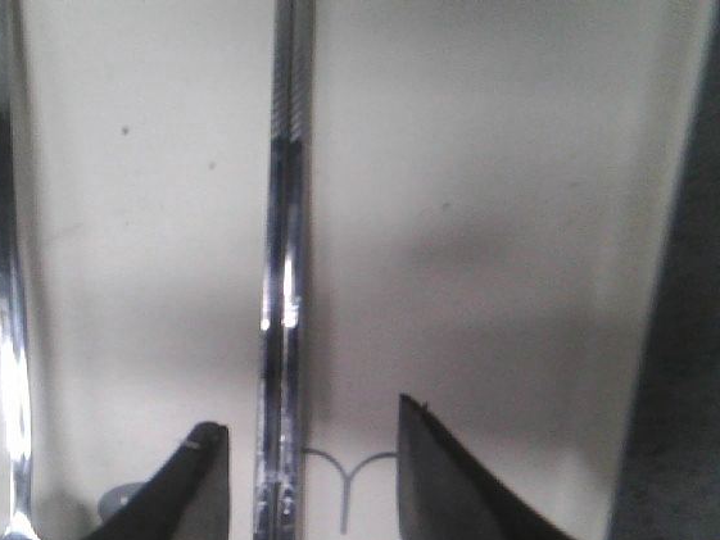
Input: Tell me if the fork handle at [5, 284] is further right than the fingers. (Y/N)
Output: N
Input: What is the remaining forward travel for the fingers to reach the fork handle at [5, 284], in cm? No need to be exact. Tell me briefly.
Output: Around 5 cm forward.
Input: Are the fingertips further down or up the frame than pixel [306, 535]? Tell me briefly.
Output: In the frame, the fingertips appear further up.
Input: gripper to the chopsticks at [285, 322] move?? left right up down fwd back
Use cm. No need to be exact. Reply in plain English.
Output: Looks like 1 cm to the left, 1 cm up and 5 cm forward.
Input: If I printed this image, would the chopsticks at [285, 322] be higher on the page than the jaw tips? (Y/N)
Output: Y.
